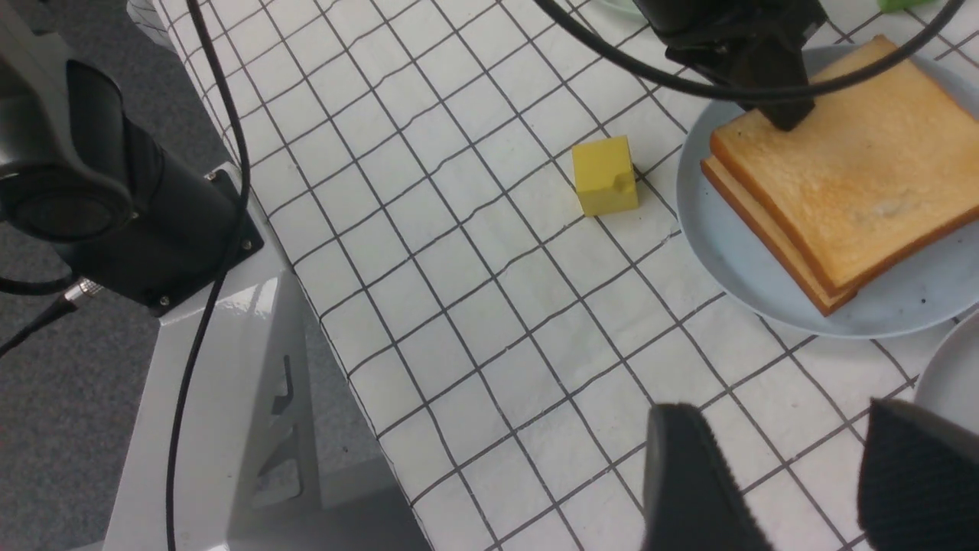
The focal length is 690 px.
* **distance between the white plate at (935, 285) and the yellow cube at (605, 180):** 19.1 cm.
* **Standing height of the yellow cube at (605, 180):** 3.4 cm.
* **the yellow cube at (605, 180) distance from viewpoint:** 42.5 cm.
